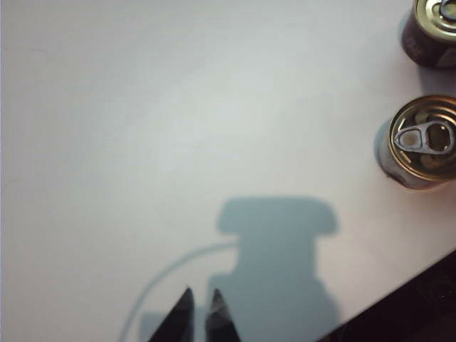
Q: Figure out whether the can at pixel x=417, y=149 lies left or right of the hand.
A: Right
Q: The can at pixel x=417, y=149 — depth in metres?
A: 0.195 metres
